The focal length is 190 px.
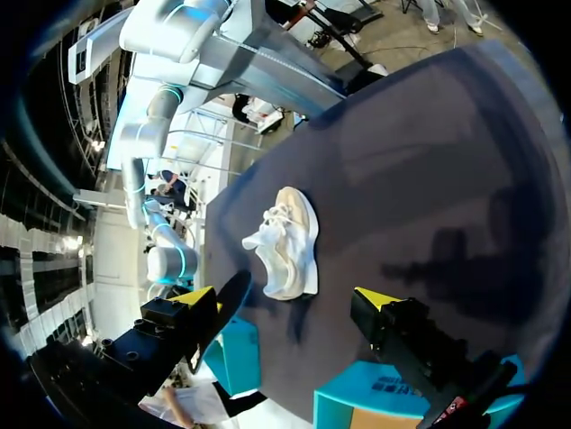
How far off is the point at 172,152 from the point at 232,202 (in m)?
3.475

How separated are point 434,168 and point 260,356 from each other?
0.771 metres

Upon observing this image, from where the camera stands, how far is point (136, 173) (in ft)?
1.658

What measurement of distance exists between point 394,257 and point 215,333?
0.357m

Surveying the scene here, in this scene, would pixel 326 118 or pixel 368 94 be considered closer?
pixel 368 94

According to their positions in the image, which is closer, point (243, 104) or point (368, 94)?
point (368, 94)

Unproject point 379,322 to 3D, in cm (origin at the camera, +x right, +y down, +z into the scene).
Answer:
(4.0, 4.6, 6.5)

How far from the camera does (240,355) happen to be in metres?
0.526

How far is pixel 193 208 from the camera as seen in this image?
3.652 metres

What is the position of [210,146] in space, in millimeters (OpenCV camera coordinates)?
(-1572, -1432, 3603)

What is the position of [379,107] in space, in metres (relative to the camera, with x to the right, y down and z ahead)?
(0.221, -0.252, 0.358)

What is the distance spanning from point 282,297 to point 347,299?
0.474 feet

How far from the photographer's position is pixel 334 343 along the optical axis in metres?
0.361

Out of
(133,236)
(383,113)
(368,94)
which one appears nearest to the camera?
(383,113)

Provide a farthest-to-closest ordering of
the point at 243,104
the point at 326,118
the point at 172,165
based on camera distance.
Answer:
the point at 172,165, the point at 243,104, the point at 326,118

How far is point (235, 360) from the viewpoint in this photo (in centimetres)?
50.8

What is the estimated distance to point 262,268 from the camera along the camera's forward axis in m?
0.623

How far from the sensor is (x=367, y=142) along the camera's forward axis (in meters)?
0.380

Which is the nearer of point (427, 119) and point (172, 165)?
point (427, 119)

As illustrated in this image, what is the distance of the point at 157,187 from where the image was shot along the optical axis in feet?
11.457

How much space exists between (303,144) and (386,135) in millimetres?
268

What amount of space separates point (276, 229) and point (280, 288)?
0.131m

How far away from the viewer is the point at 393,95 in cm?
32.8
